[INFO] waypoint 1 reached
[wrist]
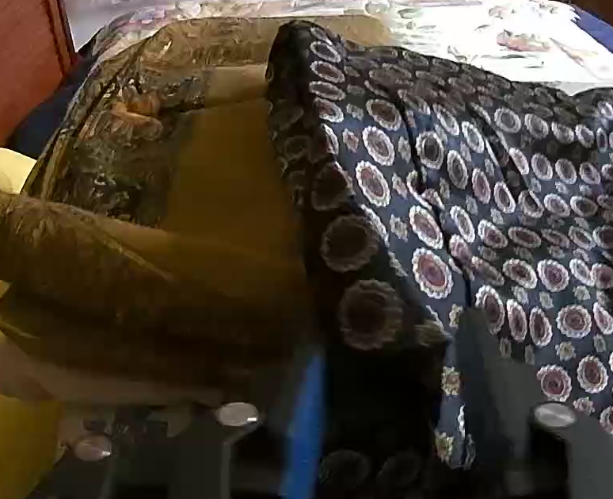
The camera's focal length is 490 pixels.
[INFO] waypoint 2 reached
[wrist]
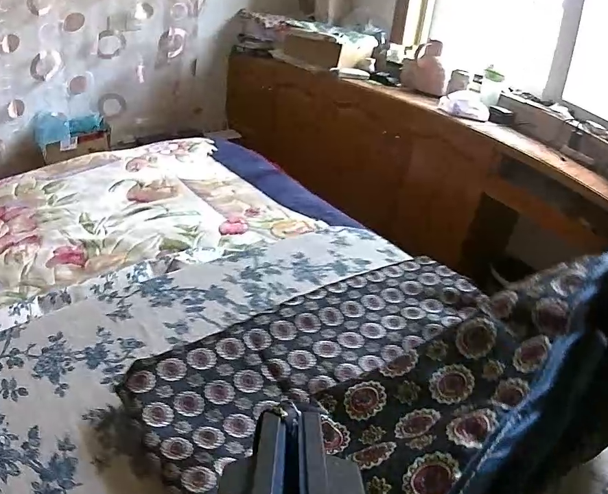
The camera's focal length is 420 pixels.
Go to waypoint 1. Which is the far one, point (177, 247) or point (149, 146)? point (149, 146)
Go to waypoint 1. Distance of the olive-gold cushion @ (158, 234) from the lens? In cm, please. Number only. 15.2
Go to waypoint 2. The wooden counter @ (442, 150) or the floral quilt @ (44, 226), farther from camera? wooden counter
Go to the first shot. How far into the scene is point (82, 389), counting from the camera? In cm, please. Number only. 16.3
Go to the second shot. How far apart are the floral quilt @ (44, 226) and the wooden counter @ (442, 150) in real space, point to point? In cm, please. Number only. 117.2
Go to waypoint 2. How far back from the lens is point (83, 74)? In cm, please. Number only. 158.3
